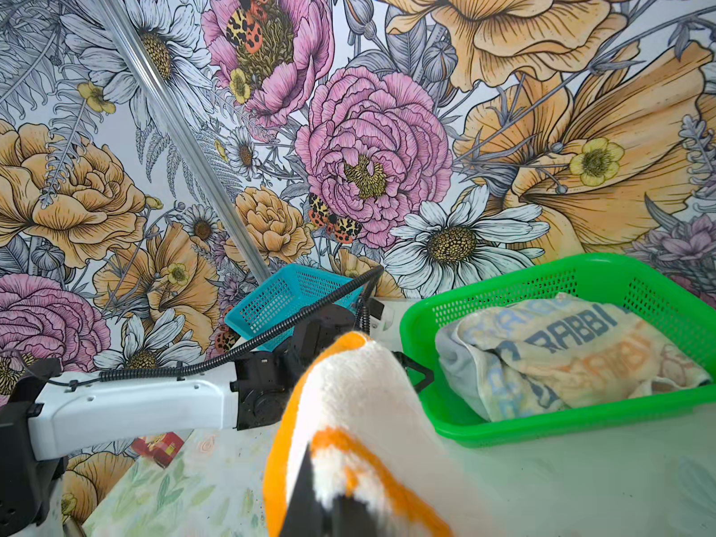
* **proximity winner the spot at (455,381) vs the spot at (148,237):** The spot at (455,381)
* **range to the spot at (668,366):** 0.42 m
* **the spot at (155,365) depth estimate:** 0.73 m
